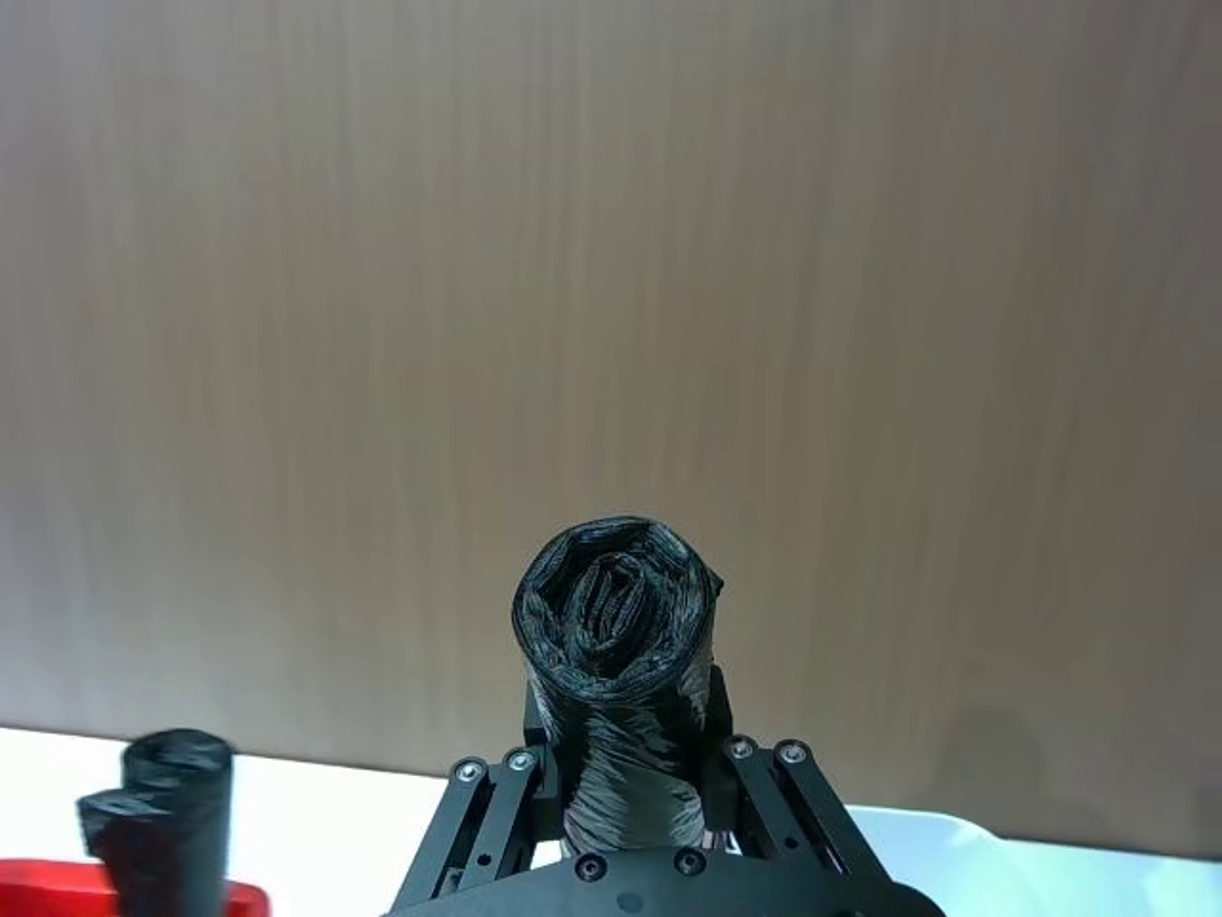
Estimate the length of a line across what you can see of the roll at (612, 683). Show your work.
True size ≈ 3.3 cm
Opposite edges: (533, 690), (716, 676)
Size in pixels = √((716 - 533)² + (690 - 676)²) = 184 px
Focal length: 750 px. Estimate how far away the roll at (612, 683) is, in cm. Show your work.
Distance = focal length · true size / size in pixels = 750 · 3.3 / 184 = 13.5 cm
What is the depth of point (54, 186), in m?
0.416
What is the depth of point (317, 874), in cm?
44.8
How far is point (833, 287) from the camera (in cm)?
39.1
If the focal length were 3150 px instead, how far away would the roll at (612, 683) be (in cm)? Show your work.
Distance = focal length · true size / size in pixels = 3150 · 3.3 / 184 = 56.5 cm
